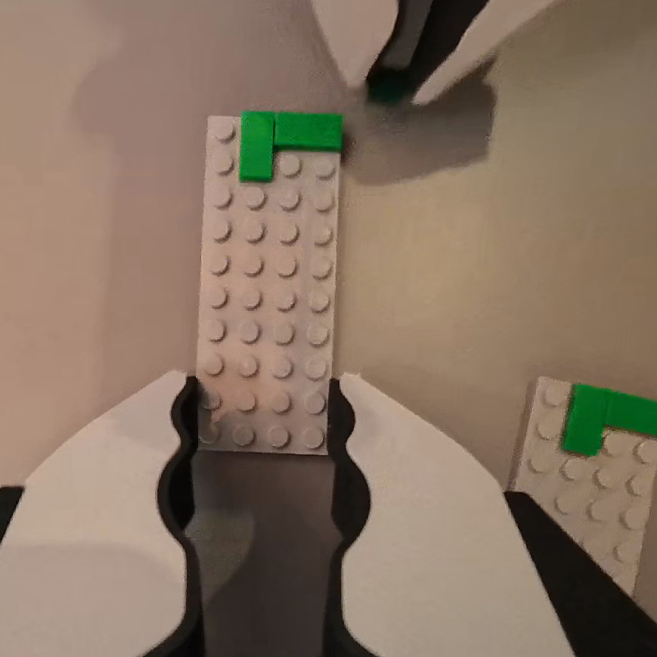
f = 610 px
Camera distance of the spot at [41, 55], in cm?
15.5cm
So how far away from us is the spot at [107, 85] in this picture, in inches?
6.1in
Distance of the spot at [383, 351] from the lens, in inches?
6.0in
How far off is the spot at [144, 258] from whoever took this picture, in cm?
14.9cm
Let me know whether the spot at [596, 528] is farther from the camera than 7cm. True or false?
True
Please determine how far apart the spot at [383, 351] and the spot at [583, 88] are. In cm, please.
8.3cm
